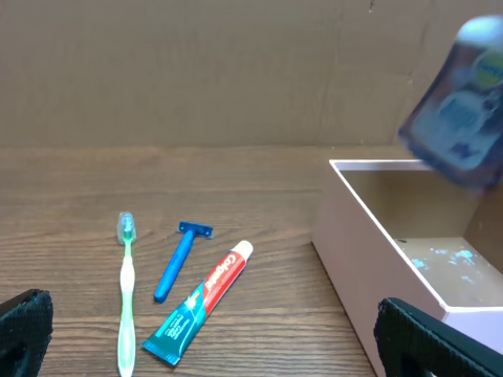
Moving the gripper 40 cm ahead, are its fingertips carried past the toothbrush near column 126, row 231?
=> Yes.
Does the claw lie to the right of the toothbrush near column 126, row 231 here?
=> Yes.
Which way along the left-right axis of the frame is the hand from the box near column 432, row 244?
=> Left.
